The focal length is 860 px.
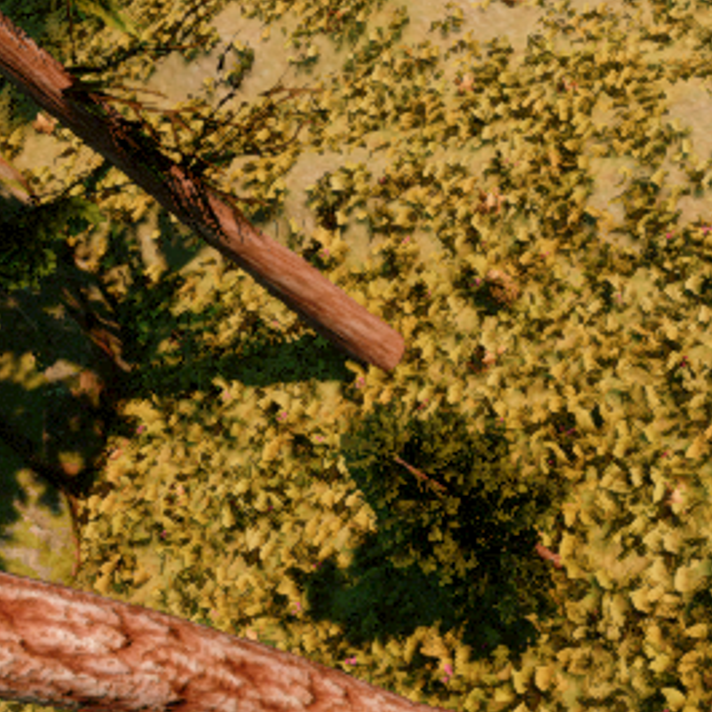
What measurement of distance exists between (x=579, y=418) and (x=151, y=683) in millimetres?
6509

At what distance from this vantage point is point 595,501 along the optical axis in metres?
9.97

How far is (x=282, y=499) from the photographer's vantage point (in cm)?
1237

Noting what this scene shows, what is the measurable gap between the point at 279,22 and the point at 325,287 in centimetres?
821

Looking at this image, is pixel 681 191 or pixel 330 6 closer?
pixel 681 191

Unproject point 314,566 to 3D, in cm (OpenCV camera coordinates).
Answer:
(-46, 274, 1129)

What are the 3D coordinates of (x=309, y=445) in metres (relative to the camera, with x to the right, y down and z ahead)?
(-0.58, 1.30, 12.52)

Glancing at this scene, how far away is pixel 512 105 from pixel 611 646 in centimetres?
945

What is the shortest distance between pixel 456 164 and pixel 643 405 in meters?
5.76

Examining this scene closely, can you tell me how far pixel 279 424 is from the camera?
42.6 ft

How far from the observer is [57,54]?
19.8m

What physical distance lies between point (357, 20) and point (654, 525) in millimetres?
11550

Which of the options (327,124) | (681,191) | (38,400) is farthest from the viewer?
(327,124)

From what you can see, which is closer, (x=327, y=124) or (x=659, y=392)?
(x=659, y=392)

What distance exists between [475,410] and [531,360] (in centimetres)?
106

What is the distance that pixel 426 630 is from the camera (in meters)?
10.2

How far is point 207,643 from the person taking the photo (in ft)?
19.2

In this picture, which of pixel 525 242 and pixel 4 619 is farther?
pixel 525 242

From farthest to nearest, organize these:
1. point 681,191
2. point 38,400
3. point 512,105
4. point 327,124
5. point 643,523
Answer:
point 327,124 → point 512,105 → point 38,400 → point 681,191 → point 643,523

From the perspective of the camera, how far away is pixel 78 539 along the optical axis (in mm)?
13211

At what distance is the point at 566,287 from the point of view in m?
12.1

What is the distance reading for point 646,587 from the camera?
29.5 feet

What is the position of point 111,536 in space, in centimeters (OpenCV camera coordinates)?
(-340, 264, 1310)
